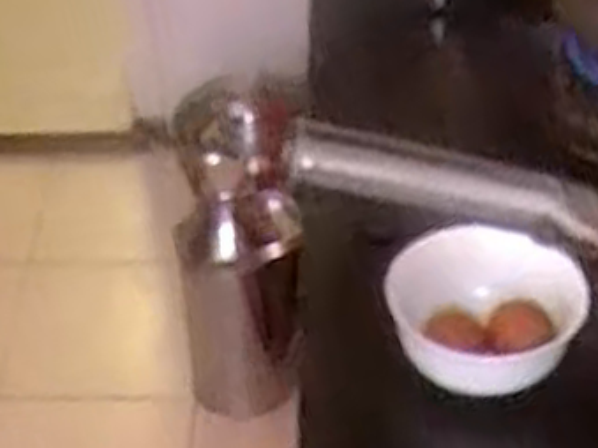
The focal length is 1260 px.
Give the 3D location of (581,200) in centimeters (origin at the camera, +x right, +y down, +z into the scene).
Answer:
(15.0, -1.2, 67.9)

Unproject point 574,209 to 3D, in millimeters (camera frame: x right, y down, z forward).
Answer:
(146, -8, 678)

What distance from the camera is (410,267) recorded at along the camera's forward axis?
797 mm

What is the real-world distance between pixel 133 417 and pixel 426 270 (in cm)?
116.0

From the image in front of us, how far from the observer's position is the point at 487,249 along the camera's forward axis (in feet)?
2.60

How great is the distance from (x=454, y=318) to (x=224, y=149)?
3.311ft

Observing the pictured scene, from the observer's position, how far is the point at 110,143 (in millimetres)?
2112

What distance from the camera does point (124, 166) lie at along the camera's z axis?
218.0cm

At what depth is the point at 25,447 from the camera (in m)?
1.86

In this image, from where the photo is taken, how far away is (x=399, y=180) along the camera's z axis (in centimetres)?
65.9

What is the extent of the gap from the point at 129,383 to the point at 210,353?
0.20 meters

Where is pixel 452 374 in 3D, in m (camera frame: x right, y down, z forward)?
(0.091, 0.089, 0.746)

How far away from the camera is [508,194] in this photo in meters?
0.66

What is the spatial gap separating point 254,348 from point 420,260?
969 millimetres

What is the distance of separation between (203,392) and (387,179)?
1218mm

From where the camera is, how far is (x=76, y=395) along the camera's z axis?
1.90 meters

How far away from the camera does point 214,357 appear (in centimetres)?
177.4
